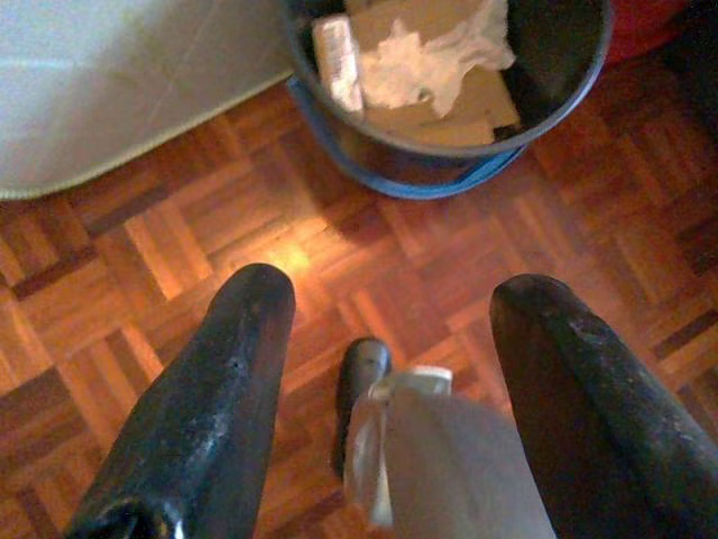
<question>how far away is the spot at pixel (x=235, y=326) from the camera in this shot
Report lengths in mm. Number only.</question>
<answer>73</answer>
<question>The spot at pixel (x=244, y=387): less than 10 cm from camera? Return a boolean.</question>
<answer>True</answer>
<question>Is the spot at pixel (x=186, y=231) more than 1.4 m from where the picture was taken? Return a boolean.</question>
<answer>False</answer>
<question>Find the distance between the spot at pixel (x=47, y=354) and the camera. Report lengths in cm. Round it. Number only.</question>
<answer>63</answer>
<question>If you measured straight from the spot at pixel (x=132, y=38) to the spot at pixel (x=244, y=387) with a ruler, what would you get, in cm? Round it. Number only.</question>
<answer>47</answer>
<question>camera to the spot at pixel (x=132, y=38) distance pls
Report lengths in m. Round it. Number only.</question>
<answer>0.42</answer>
